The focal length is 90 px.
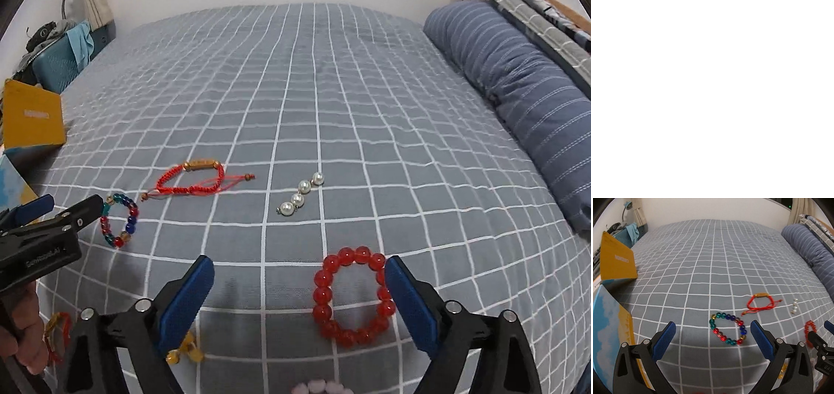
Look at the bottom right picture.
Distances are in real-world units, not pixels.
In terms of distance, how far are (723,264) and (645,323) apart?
10.38 inches

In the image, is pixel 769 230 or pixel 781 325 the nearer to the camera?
pixel 781 325

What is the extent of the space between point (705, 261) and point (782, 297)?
0.255 metres

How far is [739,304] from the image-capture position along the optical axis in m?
0.184

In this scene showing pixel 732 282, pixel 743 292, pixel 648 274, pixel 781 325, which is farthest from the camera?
pixel 648 274

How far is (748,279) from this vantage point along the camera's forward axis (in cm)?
23.5

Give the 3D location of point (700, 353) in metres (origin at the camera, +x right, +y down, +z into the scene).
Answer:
(-0.020, 0.089, 0.126)

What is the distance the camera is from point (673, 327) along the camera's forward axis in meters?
0.103

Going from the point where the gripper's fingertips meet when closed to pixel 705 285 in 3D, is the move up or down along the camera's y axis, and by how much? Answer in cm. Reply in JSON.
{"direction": "up", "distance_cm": 6.2}

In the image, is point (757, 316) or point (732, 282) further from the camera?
point (732, 282)

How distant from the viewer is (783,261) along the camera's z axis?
338 millimetres

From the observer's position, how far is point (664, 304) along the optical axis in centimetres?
18.0

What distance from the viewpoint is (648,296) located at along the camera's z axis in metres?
0.193

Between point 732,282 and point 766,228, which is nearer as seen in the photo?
point 732,282

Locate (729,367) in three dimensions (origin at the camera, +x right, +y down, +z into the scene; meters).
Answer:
(0.025, 0.108, 0.111)

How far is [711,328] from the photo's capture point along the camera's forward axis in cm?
15.3

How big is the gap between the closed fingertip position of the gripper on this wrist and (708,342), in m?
0.041

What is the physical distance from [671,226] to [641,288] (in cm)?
76.3

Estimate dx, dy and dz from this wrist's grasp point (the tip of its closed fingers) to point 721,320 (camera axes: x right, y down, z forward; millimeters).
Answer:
(15, 7, 33)

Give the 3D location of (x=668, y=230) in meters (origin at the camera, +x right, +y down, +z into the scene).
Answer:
(-0.379, -0.559, 0.569)

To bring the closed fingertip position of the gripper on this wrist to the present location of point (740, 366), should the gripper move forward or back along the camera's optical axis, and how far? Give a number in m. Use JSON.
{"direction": "back", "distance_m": 0.020}

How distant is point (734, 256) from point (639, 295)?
0.342 metres

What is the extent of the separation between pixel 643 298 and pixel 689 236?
1.614 ft

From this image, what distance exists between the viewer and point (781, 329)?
0.141 meters

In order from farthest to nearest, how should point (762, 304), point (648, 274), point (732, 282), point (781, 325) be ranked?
point (648, 274)
point (732, 282)
point (762, 304)
point (781, 325)

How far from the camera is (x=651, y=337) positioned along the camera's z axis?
134 millimetres

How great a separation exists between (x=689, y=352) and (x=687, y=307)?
87 millimetres
